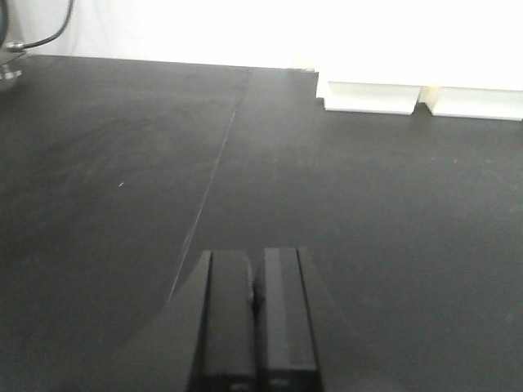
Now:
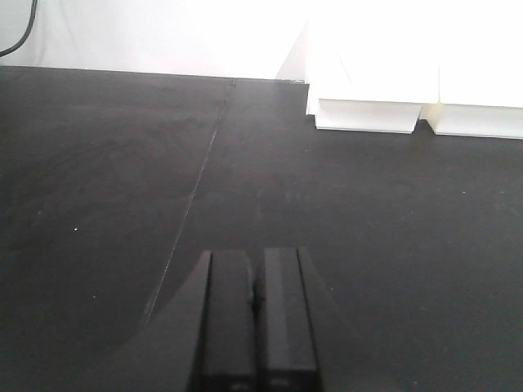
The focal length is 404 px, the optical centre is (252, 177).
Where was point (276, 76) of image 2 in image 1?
[289, 65]
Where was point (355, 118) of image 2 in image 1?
[361, 100]
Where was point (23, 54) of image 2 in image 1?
[58, 44]
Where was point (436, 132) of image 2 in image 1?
[434, 113]
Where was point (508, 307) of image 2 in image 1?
[485, 247]
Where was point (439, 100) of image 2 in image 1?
[436, 83]
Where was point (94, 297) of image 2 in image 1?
[141, 233]
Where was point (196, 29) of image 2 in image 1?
[216, 22]
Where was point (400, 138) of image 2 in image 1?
[401, 118]
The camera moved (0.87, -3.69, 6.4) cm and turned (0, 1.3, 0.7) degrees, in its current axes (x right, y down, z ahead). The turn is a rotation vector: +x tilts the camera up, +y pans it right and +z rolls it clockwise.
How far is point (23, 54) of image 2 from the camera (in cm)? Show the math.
Match in image 1: (58, 44)
Lens distortion: small
Corrected for the turn = (58, 44) rotated by (0, -1.3, -0.7) degrees = (45, 45)
Shift in x = 45 - 23 = 22 px
Pixels from centre = 45 - 252 = -207 px
Depth = (focal length · move right - pixels from centre · move ahead) / shift = (404 · 0.87 - (-207) · 6.4) / 22 = (351.48 - (-1324.8)) / 22 = 1676.28 / 22 = 76.2 cm
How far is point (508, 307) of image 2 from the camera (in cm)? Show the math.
Match in image 1: (485, 247)
Lens distortion: small
Corrected for the turn = (485, 247) rotated by (0, -1.3, -0.7) degrees = (474, 243)
Shift in y = 243 - 307 = -64 px
Pixels from centre = 243 - 177 = 66 px
Depth = (focal length · move down - pixels from centre · move ahead) / shift = (404 · (-3.69) - 66 · 6.4) / (-64) = (-1490.76 - 422.4) / (-64) = -1913.16 / (-64) = 29.9 cm
